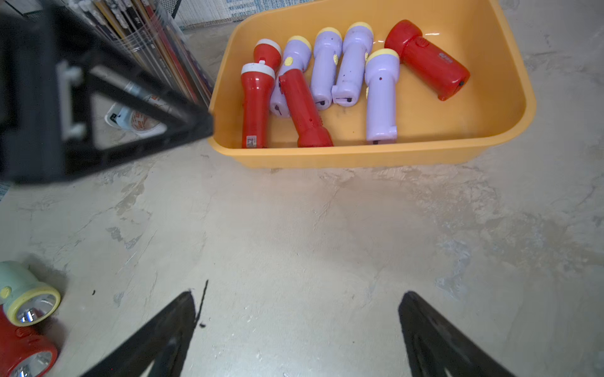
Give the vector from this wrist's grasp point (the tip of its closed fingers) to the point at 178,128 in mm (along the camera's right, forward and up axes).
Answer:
(-77, 40, 85)

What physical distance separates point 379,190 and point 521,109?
0.491 feet

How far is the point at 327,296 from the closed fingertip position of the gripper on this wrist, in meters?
0.165

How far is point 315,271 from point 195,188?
0.220m

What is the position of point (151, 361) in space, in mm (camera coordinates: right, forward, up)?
(-48, 69, -53)

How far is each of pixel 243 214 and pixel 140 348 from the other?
0.240 meters

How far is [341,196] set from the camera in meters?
0.283

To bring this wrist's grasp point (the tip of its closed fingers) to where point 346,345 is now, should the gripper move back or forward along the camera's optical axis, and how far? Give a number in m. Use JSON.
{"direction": "forward", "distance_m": 0.127}

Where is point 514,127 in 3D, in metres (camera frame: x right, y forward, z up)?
(0.198, 0.194, 0.051)

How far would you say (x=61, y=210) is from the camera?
38.0cm

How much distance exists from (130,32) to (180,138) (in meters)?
0.215

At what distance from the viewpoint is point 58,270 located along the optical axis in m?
0.334

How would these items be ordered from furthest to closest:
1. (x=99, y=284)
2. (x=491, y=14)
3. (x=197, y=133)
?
(x=99, y=284), (x=491, y=14), (x=197, y=133)

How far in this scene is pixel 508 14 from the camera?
0.331 metres

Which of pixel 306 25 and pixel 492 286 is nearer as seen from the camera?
pixel 492 286

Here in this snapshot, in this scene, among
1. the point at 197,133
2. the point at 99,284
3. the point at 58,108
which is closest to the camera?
the point at 58,108

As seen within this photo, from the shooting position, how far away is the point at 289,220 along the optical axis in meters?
0.286

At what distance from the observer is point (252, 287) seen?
26.3 centimetres

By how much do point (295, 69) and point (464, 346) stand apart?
309 mm

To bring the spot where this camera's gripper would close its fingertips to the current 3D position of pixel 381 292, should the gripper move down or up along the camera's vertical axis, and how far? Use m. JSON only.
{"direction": "down", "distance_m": 0.057}

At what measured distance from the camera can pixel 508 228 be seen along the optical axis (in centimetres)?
22.9

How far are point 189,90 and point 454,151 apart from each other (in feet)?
1.188

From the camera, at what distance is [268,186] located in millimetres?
312

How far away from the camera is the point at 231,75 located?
0.325 meters

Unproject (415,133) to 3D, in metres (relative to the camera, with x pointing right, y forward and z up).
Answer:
(0.162, 0.293, 0.069)

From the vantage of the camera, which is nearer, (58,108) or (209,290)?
(58,108)
